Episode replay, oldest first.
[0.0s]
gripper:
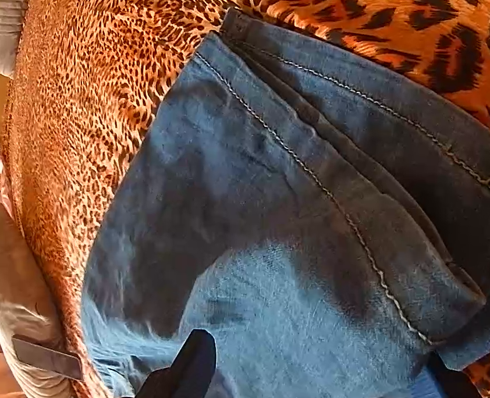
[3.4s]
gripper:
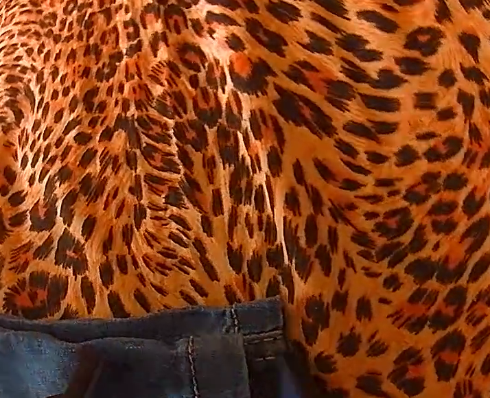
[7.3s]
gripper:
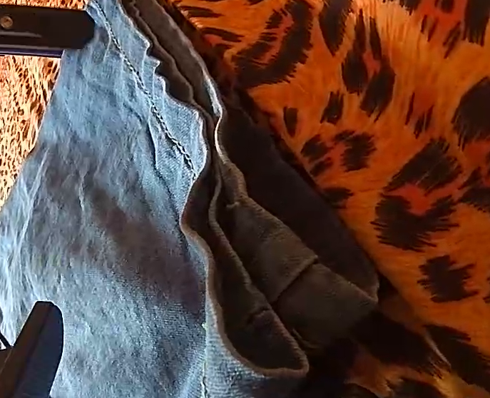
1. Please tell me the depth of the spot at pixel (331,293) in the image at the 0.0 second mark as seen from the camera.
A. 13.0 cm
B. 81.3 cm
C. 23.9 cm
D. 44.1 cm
A.
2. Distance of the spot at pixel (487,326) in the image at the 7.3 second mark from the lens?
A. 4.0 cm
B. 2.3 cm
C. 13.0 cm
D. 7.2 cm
D.
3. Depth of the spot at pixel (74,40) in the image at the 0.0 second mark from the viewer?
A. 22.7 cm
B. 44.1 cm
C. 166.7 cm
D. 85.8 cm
B.
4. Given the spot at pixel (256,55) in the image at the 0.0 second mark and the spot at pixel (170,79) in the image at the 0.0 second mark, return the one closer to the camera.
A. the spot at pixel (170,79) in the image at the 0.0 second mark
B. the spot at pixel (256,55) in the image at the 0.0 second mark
B.
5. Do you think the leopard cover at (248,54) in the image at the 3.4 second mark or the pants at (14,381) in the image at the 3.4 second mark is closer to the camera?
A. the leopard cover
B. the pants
B.
